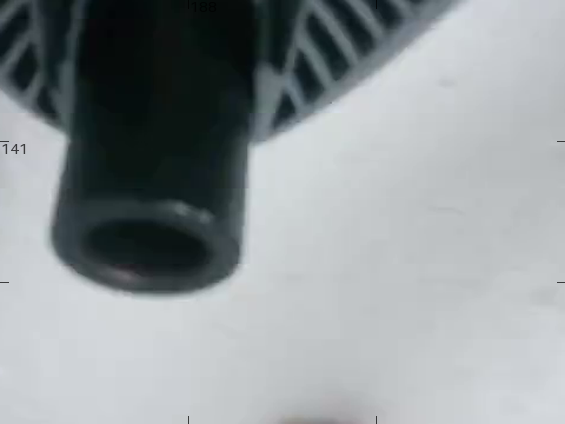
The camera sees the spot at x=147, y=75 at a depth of 10 centimetres.
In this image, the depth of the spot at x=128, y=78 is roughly 10 centimetres.
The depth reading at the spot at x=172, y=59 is 11 centimetres.
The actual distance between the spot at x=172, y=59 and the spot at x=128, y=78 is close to 1 centimetre.
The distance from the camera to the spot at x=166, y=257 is 11 centimetres.
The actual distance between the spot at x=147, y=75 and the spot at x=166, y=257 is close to 4 centimetres.
